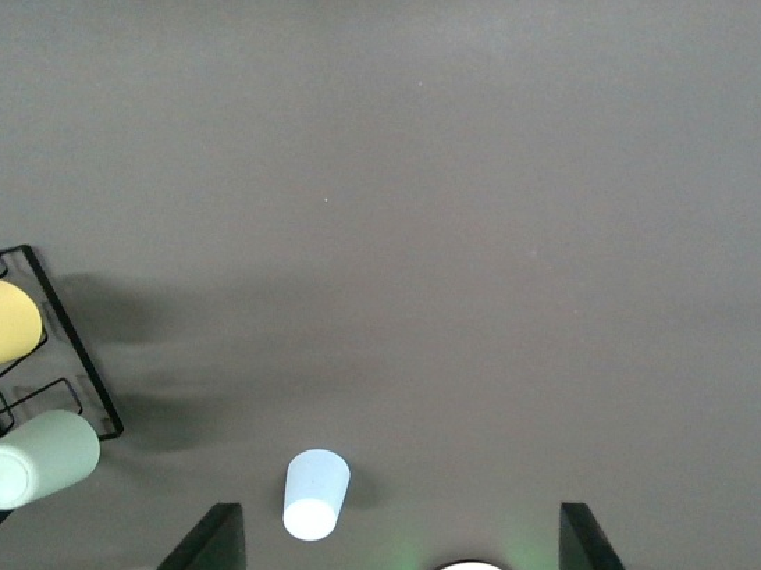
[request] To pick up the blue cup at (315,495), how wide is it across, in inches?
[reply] ~2.6in.
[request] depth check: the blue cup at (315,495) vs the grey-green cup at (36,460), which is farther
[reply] The blue cup.
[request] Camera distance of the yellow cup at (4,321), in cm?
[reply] ~45.4cm.
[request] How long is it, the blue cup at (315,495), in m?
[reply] ~0.108m.
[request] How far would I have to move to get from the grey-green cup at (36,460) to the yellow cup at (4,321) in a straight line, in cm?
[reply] ~12.2cm.
